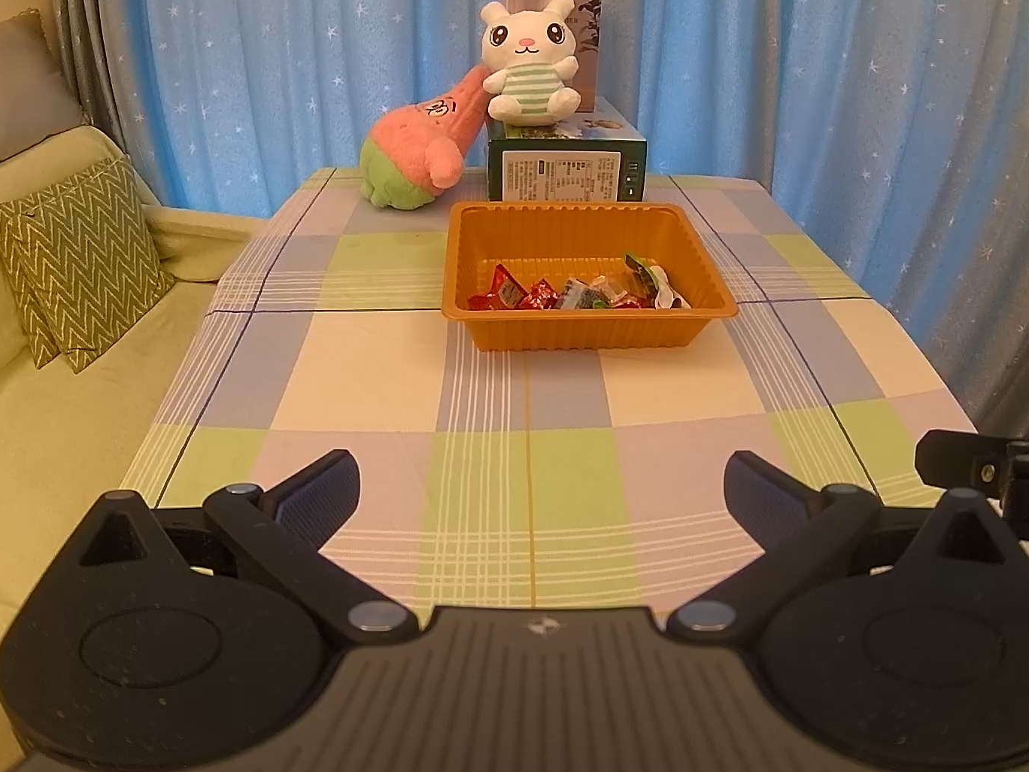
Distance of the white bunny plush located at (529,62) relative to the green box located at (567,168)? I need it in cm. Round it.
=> 15cm
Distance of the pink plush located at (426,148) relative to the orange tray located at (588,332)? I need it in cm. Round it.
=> 38cm
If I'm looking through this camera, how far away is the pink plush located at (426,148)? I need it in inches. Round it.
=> 29in
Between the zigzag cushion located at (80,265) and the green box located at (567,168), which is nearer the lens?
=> the green box
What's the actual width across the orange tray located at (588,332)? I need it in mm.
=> 276mm
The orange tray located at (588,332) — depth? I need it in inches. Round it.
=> 21in
